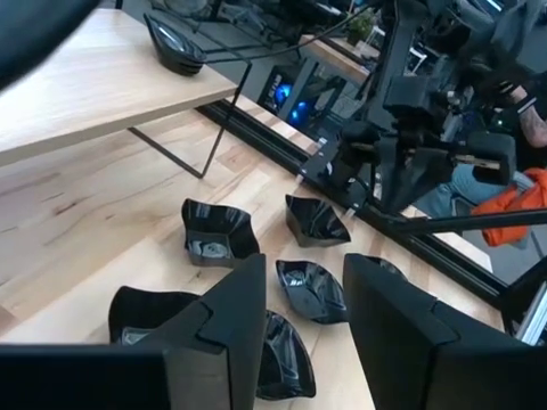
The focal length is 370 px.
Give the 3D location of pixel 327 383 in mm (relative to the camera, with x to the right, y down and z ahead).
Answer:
(55, 182, 374)

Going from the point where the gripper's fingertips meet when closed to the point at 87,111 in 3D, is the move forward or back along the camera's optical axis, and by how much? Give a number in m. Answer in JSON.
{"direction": "forward", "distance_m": 0.180}

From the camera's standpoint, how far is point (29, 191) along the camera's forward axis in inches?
15.68

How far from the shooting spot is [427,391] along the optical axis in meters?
0.06

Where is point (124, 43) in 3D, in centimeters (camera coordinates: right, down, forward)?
(-16.8, -18.2, 41.7)

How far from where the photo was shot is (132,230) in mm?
422

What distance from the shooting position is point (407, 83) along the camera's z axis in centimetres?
37.4

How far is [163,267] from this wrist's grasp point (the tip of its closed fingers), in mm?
321

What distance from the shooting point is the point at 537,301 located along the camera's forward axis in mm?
572

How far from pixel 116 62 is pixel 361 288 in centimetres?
37.8

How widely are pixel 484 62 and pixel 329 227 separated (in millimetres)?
284

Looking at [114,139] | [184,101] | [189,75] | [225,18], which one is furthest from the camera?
[225,18]

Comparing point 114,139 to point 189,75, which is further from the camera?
point 114,139

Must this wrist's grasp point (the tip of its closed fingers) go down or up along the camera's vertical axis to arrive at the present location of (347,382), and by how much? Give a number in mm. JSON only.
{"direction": "down", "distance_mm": 166}

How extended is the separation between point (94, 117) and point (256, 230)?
0.28m

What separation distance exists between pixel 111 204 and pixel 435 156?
1.213 feet

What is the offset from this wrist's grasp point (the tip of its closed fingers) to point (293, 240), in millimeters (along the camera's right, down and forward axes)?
(19, 32, 427)

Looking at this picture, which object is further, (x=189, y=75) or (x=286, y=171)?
(x=286, y=171)

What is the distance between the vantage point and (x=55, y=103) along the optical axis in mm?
281

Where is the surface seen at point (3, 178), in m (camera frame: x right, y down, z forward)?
(-0.292, -0.029, 0.397)

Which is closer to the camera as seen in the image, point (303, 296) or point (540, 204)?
point (303, 296)

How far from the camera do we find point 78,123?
273 millimetres

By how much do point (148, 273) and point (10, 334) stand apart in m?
0.13

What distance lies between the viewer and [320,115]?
2.82m

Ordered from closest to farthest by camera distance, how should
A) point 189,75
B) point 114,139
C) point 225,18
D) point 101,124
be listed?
point 101,124
point 189,75
point 114,139
point 225,18

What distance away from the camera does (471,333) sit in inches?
2.42

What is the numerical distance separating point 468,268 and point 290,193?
0.35 meters
